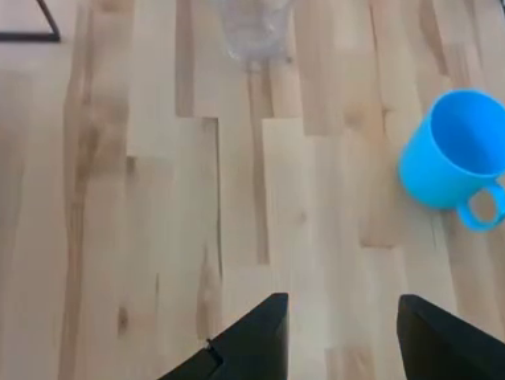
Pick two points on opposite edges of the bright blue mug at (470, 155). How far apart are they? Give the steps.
True size ≈ 10.5 cm
Endpoints: (443, 208), (498, 102)
Size in pixels = √((498 - 443)² + (208 - 102)²) = 119 px
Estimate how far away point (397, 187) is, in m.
0.441
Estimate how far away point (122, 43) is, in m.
0.445
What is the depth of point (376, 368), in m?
0.380
